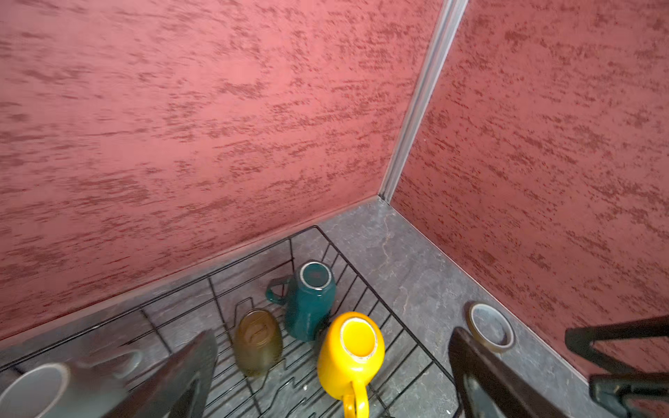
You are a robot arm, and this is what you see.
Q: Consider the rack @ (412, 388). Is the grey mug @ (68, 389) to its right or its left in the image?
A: left
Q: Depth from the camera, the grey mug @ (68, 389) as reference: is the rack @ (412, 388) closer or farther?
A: farther
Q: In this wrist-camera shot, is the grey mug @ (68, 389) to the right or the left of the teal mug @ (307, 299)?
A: left
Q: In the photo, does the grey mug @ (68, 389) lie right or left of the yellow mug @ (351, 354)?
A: left
